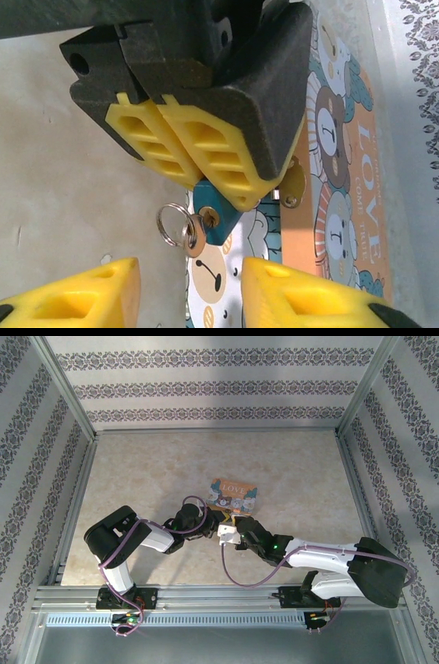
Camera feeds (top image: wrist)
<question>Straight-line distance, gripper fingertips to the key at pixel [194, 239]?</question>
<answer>11 mm.</answer>
